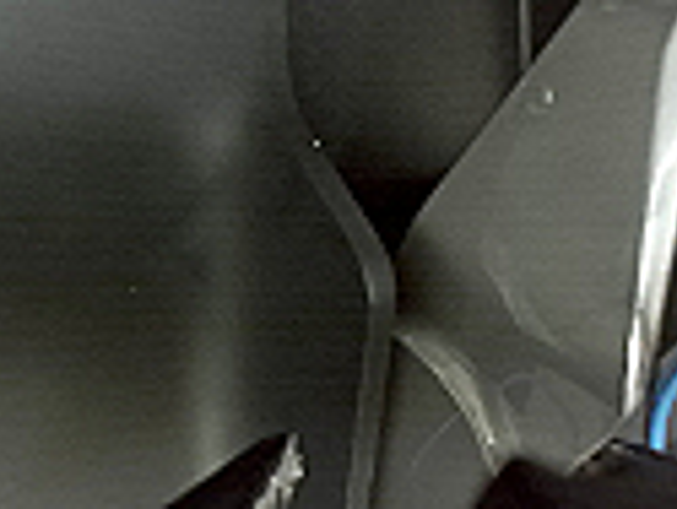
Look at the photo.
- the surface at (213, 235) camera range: 140 millimetres.
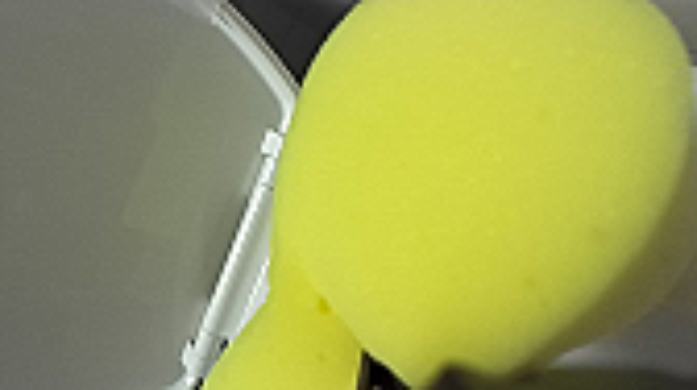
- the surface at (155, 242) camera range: 270 millimetres.
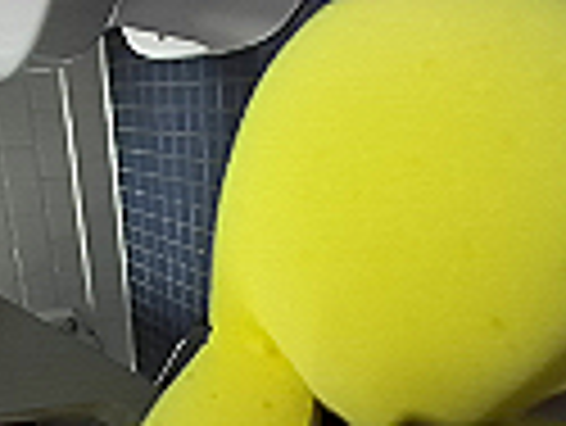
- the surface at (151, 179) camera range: 980 millimetres.
